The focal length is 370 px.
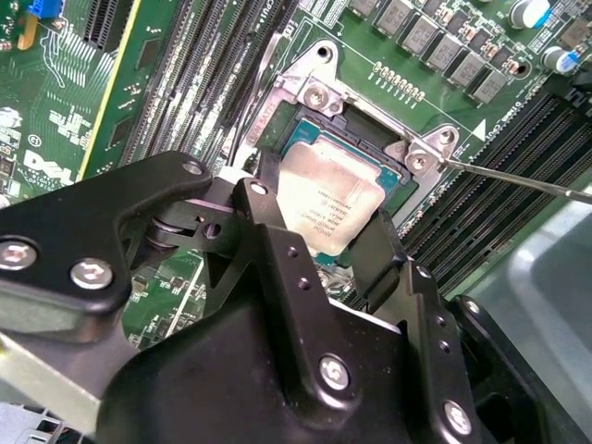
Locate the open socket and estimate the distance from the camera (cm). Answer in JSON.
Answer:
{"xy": [365, 125], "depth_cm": 13.9}

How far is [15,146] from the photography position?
149mm

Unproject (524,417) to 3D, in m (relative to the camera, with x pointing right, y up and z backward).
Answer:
(0.057, -0.049, -0.089)

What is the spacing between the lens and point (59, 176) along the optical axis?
0.155m

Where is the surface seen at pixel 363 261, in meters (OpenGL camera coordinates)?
(0.027, -0.017, -0.144)

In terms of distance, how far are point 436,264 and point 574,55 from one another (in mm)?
94

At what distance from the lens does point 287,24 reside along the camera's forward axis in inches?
4.81

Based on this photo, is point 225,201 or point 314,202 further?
point 314,202

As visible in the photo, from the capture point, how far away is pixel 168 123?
0.139 m

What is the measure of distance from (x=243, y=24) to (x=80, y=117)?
74 mm

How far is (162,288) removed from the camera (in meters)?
0.187

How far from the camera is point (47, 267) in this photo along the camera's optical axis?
6.1 cm

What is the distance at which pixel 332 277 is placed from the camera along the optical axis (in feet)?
0.571

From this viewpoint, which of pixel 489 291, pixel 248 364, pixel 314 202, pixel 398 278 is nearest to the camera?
pixel 248 364

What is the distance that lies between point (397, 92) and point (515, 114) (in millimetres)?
46

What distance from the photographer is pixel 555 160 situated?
141 millimetres

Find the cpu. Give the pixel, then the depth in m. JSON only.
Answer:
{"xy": [324, 196], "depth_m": 0.145}

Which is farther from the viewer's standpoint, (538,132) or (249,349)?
(538,132)

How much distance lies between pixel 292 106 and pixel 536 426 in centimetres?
11.9
